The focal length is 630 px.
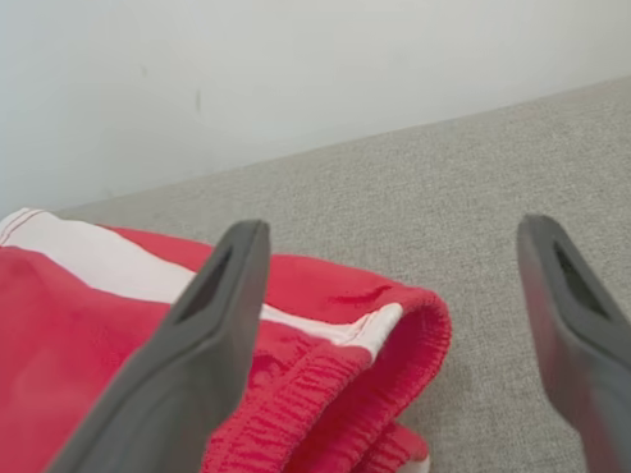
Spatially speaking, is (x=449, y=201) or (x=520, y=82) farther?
(x=520, y=82)

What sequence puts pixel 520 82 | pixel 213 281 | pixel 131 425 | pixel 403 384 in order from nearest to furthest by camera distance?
1. pixel 131 425
2. pixel 213 281
3. pixel 403 384
4. pixel 520 82

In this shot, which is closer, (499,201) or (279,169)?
(499,201)

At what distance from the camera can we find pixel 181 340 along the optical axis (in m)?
0.086

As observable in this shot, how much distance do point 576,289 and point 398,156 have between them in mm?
290

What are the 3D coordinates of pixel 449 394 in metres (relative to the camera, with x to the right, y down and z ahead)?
(0.046, 0.054, 0.209)

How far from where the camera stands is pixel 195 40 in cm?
54.7

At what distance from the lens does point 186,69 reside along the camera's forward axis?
56.3 cm

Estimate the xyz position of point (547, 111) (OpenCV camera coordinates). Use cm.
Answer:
(14.3, -7.7, 36.9)

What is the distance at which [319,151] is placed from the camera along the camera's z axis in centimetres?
41.8

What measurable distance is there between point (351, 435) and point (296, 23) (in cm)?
43.2

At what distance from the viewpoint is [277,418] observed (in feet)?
0.501

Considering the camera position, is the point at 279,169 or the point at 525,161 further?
the point at 279,169

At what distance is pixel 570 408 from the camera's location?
0.079 meters

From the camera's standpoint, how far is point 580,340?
79 mm

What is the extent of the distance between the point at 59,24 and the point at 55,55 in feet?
0.092

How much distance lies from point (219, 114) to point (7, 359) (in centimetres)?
34.4

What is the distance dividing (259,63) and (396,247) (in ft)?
1.046

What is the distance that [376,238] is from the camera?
0.973 ft

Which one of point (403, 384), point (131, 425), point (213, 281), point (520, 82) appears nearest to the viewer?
point (131, 425)

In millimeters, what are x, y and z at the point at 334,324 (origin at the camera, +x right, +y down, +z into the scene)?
(6, 26, 190)

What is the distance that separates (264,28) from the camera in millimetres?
534
